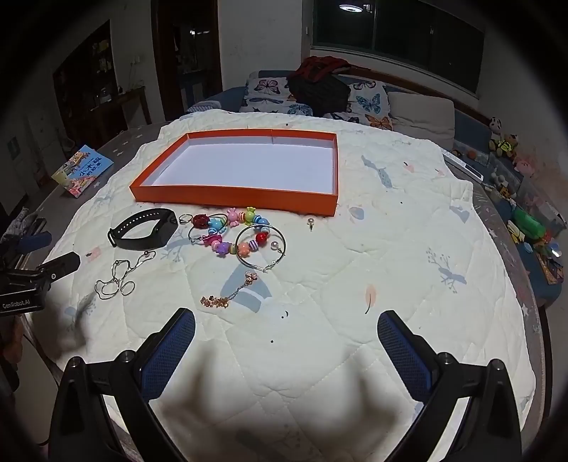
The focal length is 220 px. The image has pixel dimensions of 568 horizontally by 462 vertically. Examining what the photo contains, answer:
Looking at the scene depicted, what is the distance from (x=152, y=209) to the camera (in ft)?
0.86

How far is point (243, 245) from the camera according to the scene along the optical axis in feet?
0.69

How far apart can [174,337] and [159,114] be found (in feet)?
9.82

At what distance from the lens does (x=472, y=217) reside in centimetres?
25.7

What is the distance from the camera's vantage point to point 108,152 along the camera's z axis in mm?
459

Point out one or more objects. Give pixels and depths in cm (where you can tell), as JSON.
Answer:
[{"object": "silver bangle", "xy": [260, 247]}, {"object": "black wristband", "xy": [142, 229], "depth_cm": 23.5}, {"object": "colourful bead bracelet", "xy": [234, 231]}, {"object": "empty orange tray", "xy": [230, 195], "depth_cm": 24.0}, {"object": "thin silver chain", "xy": [118, 279]}, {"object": "gold chain", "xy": [222, 302]}]

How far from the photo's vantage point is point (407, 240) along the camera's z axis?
0.725 feet

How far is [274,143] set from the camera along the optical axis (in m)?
0.36

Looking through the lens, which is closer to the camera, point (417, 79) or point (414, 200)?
point (414, 200)

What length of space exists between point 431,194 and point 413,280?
0.613 feet

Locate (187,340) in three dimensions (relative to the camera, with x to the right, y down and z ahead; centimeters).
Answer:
(-5.1, 5.0, 9.7)

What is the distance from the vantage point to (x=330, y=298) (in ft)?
0.58

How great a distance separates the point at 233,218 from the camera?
0.23 metres

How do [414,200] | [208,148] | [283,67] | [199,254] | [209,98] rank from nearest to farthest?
[199,254], [414,200], [208,148], [209,98], [283,67]

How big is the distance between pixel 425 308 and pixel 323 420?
13.2 cm

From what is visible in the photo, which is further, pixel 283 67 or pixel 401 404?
pixel 283 67

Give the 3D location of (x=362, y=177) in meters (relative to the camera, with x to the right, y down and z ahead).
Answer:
(0.115, -0.099, 0.300)

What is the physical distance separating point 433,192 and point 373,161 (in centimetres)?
11.6
